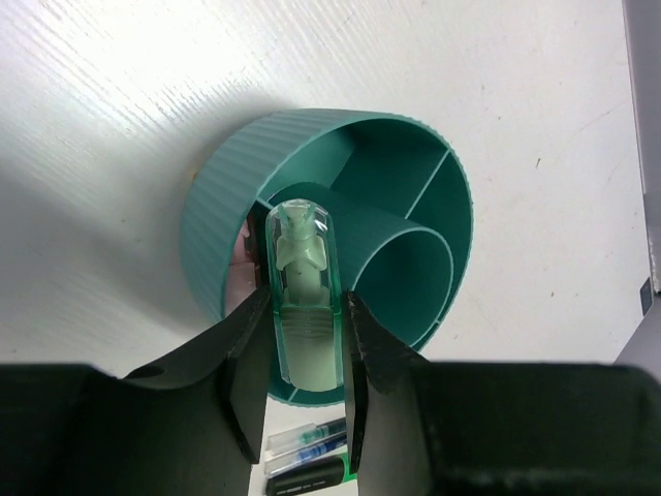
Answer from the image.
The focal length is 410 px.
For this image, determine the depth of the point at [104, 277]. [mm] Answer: around 220 millimeters
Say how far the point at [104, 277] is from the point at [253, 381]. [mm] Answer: around 159 millimeters
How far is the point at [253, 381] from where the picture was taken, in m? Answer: around 0.100 meters
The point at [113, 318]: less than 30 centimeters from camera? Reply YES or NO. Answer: YES
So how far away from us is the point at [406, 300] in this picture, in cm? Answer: around 20.6 centimeters
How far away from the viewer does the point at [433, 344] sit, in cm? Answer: around 41.3 centimeters
